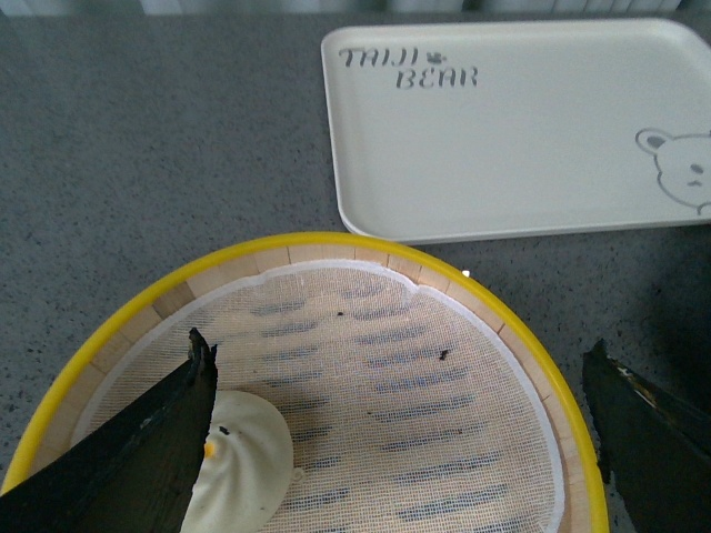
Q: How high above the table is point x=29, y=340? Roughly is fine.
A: ~0 centimetres
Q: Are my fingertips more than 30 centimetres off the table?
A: no
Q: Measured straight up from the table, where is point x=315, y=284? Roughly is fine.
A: ~4 centimetres
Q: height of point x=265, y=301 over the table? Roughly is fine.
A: ~3 centimetres
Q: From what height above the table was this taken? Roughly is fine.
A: ~23 centimetres
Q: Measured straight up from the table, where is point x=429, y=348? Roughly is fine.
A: ~3 centimetres
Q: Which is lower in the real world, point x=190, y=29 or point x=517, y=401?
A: point x=190, y=29
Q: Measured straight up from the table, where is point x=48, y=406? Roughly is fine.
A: ~6 centimetres
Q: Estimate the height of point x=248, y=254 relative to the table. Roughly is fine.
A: ~6 centimetres
